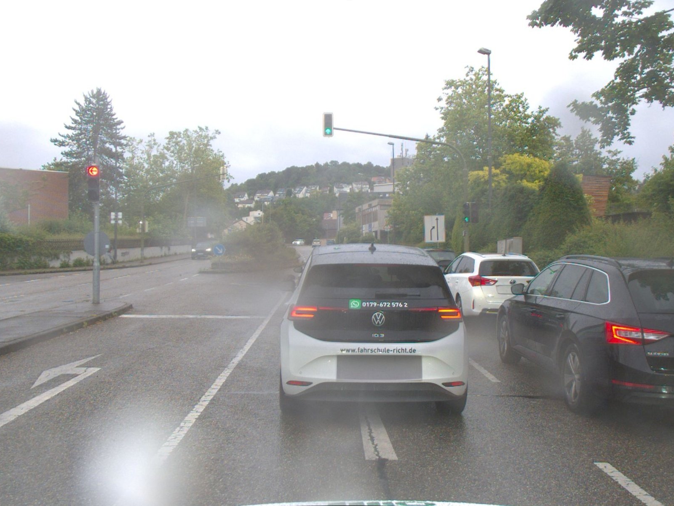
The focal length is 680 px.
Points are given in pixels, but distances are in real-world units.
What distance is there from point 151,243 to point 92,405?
5607 cm

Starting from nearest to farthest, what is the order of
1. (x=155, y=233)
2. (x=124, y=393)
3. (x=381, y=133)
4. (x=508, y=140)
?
1. (x=124, y=393)
2. (x=381, y=133)
3. (x=508, y=140)
4. (x=155, y=233)

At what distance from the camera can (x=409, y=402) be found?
586cm

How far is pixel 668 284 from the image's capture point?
5715mm

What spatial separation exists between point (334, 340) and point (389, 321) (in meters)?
0.50

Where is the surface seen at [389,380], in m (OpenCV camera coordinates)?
(0.45, 1.04, 5.79)

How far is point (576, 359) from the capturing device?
6.57m

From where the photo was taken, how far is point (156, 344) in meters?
11.0

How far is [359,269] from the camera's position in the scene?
5.88 metres

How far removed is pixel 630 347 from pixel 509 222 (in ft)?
79.1

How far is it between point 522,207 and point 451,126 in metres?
25.7

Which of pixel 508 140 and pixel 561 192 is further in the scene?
pixel 508 140

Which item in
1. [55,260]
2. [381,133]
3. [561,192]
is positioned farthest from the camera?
[55,260]

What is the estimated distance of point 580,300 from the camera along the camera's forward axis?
658cm

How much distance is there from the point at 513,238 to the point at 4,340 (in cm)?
2087

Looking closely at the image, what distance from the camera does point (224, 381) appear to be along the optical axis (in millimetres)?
7836

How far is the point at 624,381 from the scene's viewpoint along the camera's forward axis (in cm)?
581

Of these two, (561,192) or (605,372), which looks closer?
(605,372)

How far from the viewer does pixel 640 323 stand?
581 centimetres

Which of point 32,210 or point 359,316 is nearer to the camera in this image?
point 359,316

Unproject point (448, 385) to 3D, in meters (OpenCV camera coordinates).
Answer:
(0.96, 1.08, 5.83)

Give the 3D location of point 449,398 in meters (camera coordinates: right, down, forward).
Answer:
(0.96, 1.19, 5.82)

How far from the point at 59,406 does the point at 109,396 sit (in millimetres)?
509
